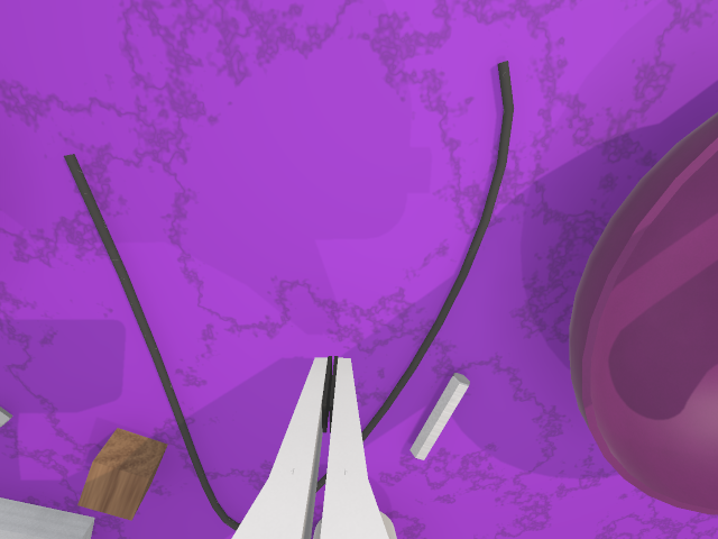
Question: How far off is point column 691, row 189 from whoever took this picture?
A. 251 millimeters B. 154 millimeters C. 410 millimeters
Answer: B

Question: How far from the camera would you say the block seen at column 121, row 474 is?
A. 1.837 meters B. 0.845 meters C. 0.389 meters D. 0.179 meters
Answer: D

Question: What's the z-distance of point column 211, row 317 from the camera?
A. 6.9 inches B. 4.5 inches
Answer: A

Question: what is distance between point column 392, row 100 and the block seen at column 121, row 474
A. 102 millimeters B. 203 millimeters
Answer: B

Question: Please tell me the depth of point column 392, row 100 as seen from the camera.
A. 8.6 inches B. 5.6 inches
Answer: B

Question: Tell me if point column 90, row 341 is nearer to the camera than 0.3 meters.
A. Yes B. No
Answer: A

